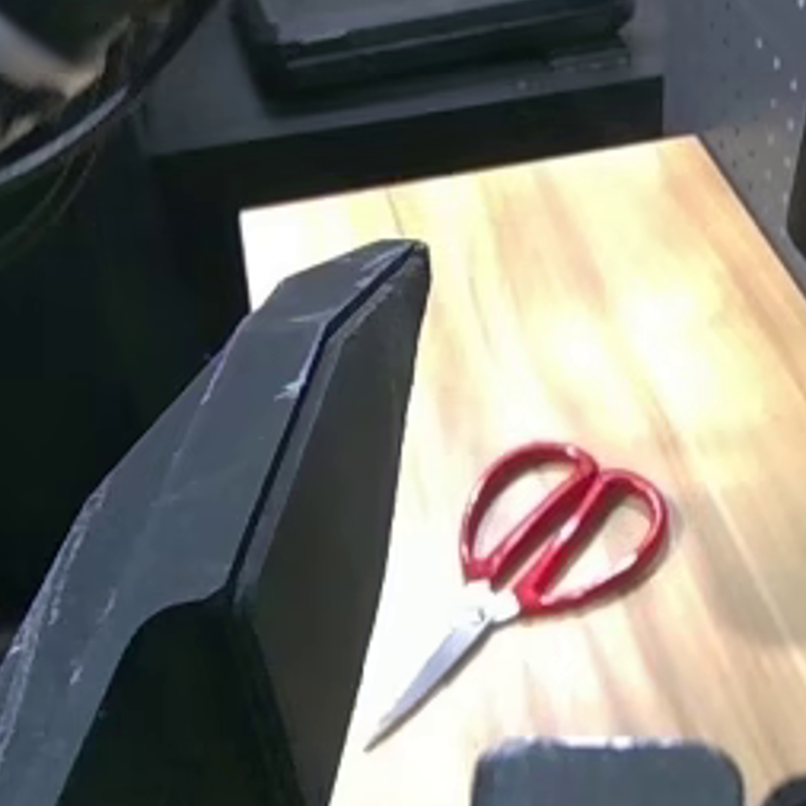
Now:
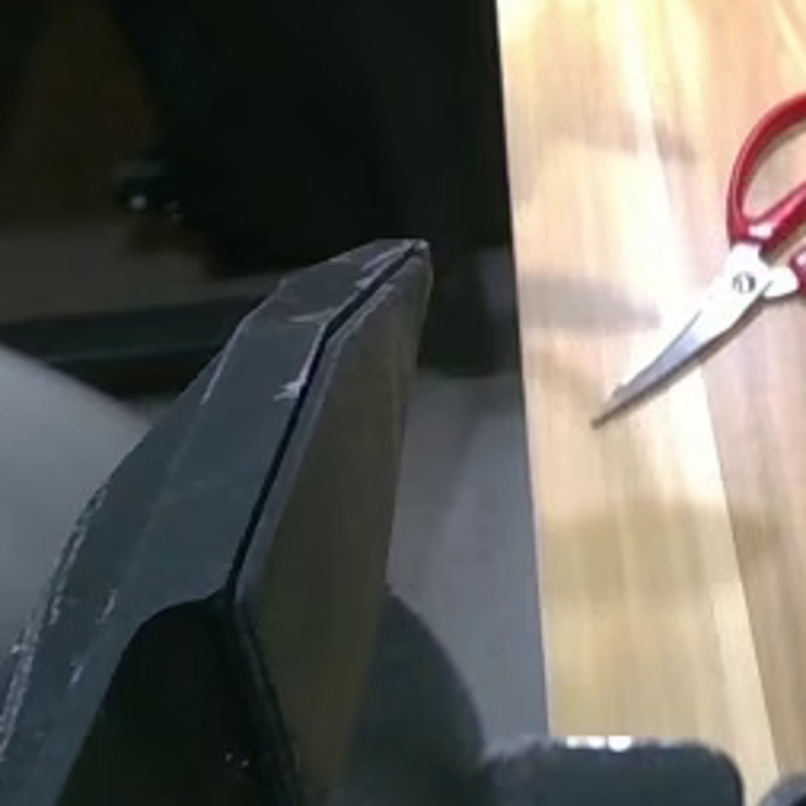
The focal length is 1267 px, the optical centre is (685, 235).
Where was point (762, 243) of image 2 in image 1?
[491, 577]
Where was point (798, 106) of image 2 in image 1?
[512, 459]
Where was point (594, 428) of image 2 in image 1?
[366, 753]
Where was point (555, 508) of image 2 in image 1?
out of view
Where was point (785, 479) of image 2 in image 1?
hidden
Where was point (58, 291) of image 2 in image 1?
out of view
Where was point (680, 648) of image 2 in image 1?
out of view
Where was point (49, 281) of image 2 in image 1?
out of view
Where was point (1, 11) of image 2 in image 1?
out of view
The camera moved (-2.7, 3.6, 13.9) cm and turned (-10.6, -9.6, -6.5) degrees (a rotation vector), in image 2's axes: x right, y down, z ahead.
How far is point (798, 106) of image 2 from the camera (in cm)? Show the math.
In image 1: (512, 459)
Lens distortion: small
Corrected for the turn = (512, 459) rotated by (10.6, 9.6, 6.5) degrees = (716, 213)
Parallax in y = 213 - 106 = 107 px
Pixels from centre = 213 - 235 = -22 px
Depth = (focal length * move down - pixels from centre * move ahead) / parallax = (1267 * 3.6 - (-22) * 13.9) / 107 = (4561.2 - (-305.8)) / 107 = 4867 / 107 = 45.5 cm
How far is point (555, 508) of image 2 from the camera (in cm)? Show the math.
In image 1: out of view, so can't triangulate
Depth by eye ~ 34.7 cm
